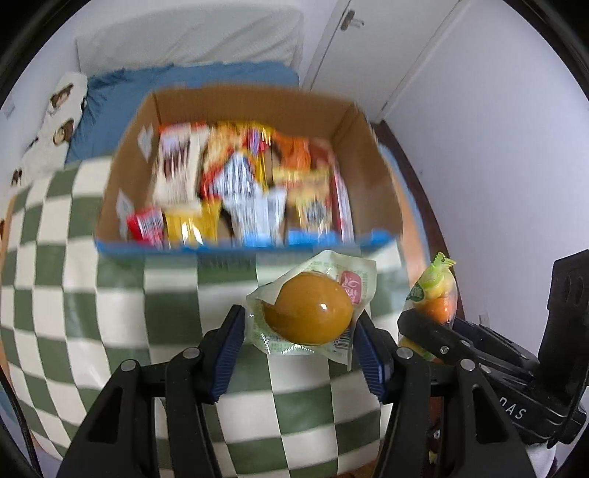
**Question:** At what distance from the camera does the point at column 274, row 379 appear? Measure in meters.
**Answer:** Around 0.257 m

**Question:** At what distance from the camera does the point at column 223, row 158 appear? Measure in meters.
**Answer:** Around 0.286 m

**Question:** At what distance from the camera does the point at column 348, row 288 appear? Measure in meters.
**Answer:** Around 0.116 m

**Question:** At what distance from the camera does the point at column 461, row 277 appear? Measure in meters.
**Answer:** Around 1.425 m

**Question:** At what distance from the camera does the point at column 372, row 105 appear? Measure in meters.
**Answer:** Around 1.723 m

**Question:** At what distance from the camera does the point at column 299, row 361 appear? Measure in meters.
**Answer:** Around 0.268 m

